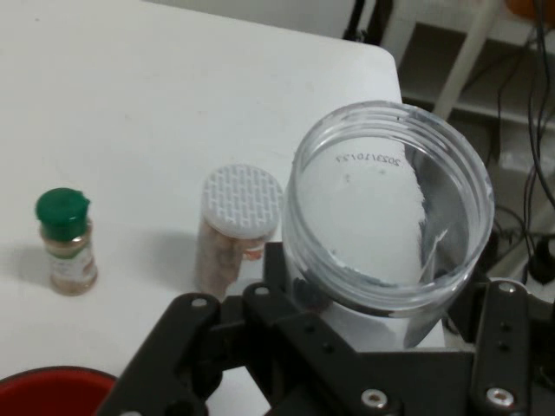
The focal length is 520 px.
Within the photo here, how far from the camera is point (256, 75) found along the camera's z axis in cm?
69.7

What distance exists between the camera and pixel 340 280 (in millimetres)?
154

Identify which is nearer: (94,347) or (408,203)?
(408,203)

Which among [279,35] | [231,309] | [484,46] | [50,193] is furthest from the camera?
[484,46]

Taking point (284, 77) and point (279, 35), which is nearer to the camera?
point (284, 77)

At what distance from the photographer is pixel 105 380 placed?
353 mm

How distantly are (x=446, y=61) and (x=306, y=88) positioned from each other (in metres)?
0.91

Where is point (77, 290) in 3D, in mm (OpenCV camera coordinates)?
(-170, 71, 448)

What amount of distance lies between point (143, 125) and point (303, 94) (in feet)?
0.70

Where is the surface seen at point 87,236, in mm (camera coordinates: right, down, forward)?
(-147, 22, 408)

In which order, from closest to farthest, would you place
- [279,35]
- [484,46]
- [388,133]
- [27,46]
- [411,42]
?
[388,133] → [27,46] → [279,35] → [484,46] → [411,42]

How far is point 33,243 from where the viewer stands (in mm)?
477

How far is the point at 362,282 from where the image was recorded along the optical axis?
0.15 m

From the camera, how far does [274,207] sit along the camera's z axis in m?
0.40

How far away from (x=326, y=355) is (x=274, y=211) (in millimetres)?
291

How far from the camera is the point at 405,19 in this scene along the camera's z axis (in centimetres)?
115.5

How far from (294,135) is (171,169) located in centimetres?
15.9

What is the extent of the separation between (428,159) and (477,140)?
1484mm

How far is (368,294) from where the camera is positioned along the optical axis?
6.01 inches

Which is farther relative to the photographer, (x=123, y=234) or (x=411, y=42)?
(x=411, y=42)

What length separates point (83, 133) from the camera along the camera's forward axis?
57.5 cm

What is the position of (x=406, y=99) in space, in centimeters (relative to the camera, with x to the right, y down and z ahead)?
(34.1, -28.8, 139.9)

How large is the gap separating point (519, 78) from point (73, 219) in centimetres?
128.5
